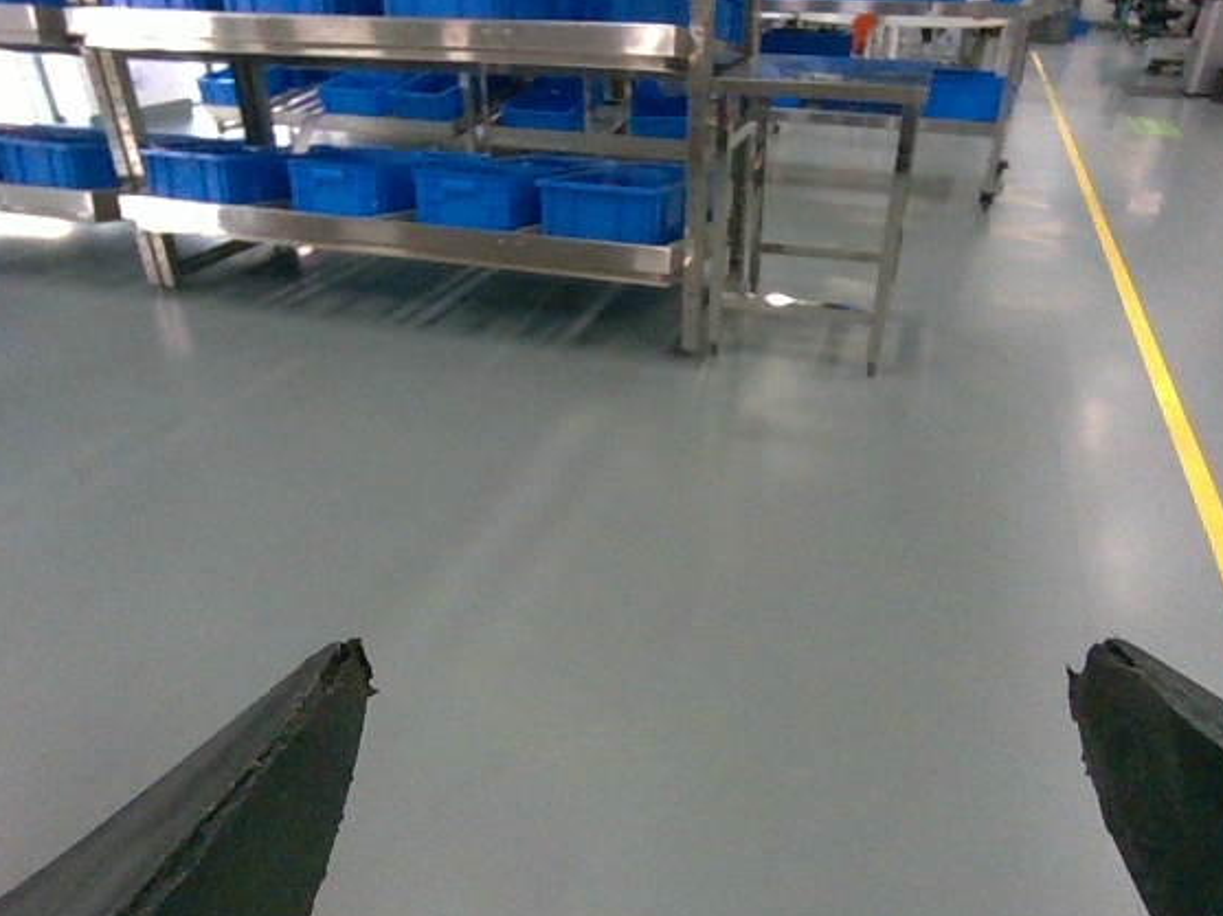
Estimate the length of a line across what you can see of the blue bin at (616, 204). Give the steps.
Real span ≈ 38.7 cm
Edges: (543, 204), (683, 204)
Span in the image = 683 - 543 = 140 px
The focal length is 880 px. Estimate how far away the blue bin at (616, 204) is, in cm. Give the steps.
Distance from the camera = focal length * real span / span in the image = 880 * 38.7 / 140 = 243.3 cm
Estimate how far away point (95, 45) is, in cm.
259.6
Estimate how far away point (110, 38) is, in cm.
257.4
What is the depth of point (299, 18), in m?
2.349
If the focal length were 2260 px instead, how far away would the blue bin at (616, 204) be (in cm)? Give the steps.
Distance from the camera = focal length * real span / span in the image = 2260 * 38.7 / 140 = 624.7 cm
